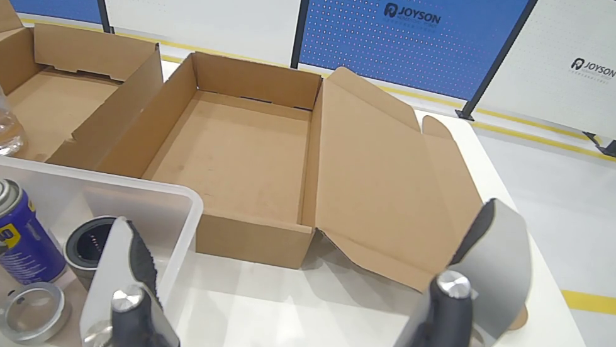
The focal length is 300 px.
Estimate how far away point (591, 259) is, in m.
1.50
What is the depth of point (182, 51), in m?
2.31
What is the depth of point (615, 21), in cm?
180.3
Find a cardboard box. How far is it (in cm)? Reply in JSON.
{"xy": [282, 153], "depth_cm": 43.5}
